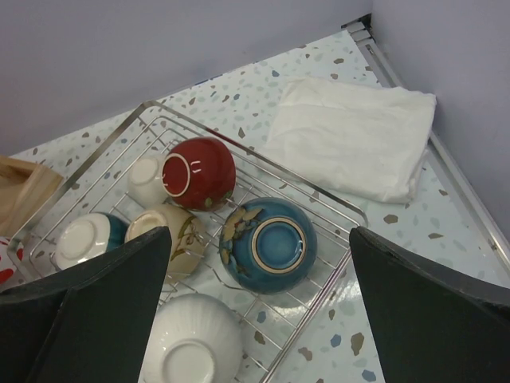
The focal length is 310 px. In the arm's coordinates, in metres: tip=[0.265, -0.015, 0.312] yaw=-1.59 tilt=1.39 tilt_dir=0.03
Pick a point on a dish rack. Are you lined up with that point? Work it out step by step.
Dish rack: at (273, 321)
Going straight down, the gripper lands at: (319, 320)
Offset right in the picture ~ -0.061 m
Offset up in the picture ~ 0.000 m
Picture right, in the arm's axes = (cos(yaw), sin(yaw)) = (cos(-1.59), sin(-1.59)) = (-0.019, -1.000)
Picture up, in the arm's axes = (-sin(yaw), cos(yaw)) = (1.000, -0.019)
Move = offset right * picture right + offset up * picture up = -0.061 * (-0.019, -1.000) + 0.000 * (1.000, -0.019) = (0.001, 0.061) m
Goal = tip + move = (0.265, -0.015) + (0.001, 0.061) = (0.266, 0.046) m
Distance to move = sqrt(0.001**2 + 0.061**2) = 0.061 m
Lined up (within 0.02 m)? 0.061 >= 0.02, so no
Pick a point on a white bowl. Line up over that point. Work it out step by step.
White bowl: at (195, 343)
Going straight down, the gripper lands at: (319, 320)
Offset right in the picture ~ -0.114 m
Offset up in the picture ~ -0.035 m
Picture right, in the arm's axes = (cos(yaw), sin(yaw)) = (cos(-1.59), sin(-1.59)) = (-0.019, -1.000)
Picture up, in the arm's axes = (-sin(yaw), cos(yaw)) = (1.000, -0.019)
Move = offset right * picture right + offset up * picture up = -0.114 * (-0.019, -1.000) + (-0.035) * (1.000, -0.019) = (-0.033, 0.115) m
Goal = tip + move = (0.265, -0.015) + (-0.033, 0.115) = (0.232, 0.100) m
Distance to move = sqrt((-0.033)**2 + 0.115**2) = 0.120 m
Lined up before moving (within 0.02 m)? 0.120 >= 0.02, so no
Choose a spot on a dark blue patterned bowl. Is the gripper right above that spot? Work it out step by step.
Dark blue patterned bowl: at (268, 237)
Going straight down, the gripper lands at: (319, 320)
Offset right in the picture ~ -0.037 m
Offset up in the picture ~ 0.069 m
Picture right, in the arm's axes = (cos(yaw), sin(yaw)) = (cos(-1.59), sin(-1.59)) = (-0.019, -1.000)
Picture up, in the arm's axes = (-sin(yaw), cos(yaw)) = (1.000, -0.019)
Move = offset right * picture right + offset up * picture up = -0.037 * (-0.019, -1.000) + 0.069 * (1.000, -0.019) = (0.070, 0.036) m
Goal = tip + move = (0.265, -0.015) + (0.070, 0.036) = (0.335, 0.021) m
Distance to move = sqrt(0.070**2 + 0.036**2) = 0.079 m
Lined up (within 0.02 m)? 0.079 >= 0.02, so no
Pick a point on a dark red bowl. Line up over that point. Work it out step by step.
Dark red bowl: at (199, 169)
Going straight down, the gripper lands at: (319, 320)
Offset right in the picture ~ -0.131 m
Offset up in the picture ~ 0.175 m
Picture right, in the arm's axes = (cos(yaw), sin(yaw)) = (cos(-1.59), sin(-1.59)) = (-0.019, -1.000)
Picture up, in the arm's axes = (-sin(yaw), cos(yaw)) = (1.000, -0.019)
Move = offset right * picture right + offset up * picture up = -0.131 * (-0.019, -1.000) + 0.175 * (1.000, -0.019) = (0.177, 0.128) m
Goal = tip + move = (0.265, -0.015) + (0.177, 0.128) = (0.442, 0.113) m
Distance to move = sqrt(0.177**2 + 0.128**2) = 0.218 m
Lined up before moving (within 0.02 m)? 0.218 >= 0.02, so no
